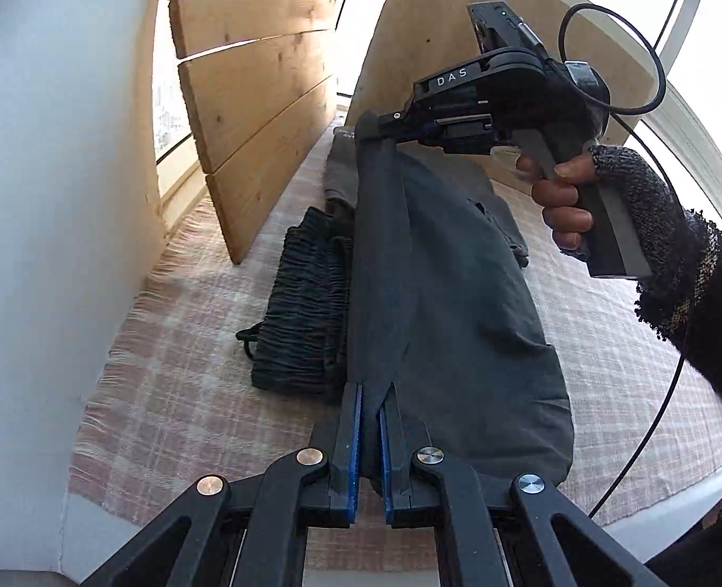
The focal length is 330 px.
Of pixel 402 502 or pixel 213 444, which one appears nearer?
pixel 402 502

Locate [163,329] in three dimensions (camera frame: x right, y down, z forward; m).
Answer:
(-0.154, 0.026, 0.218)

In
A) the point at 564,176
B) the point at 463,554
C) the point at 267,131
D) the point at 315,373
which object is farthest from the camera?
the point at 267,131

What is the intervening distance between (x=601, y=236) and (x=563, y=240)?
2.5cm

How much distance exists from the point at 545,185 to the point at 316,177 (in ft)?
0.97

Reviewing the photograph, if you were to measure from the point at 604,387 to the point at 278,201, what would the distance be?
424 millimetres

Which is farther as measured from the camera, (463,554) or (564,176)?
(564,176)

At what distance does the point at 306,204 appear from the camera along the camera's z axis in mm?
354

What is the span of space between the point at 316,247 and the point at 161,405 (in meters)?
0.17

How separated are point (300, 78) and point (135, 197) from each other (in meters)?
0.26

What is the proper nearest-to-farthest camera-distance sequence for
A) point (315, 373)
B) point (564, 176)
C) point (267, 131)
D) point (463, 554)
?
point (463, 554) < point (564, 176) < point (315, 373) < point (267, 131)

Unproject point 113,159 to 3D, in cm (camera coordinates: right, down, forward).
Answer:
(-17.4, -9.7, 16.5)

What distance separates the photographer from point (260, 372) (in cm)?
20.5

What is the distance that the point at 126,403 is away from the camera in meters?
0.17

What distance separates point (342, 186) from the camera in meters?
0.36

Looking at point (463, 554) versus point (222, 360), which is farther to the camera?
point (222, 360)

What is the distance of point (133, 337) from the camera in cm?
20.5

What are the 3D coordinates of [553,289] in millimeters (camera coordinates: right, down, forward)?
(244, -7, 362)

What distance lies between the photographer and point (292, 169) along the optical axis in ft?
1.25

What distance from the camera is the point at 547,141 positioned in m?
0.16

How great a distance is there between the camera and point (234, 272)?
0.27 m

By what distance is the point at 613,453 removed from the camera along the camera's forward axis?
222 mm

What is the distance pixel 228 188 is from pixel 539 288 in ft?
1.15
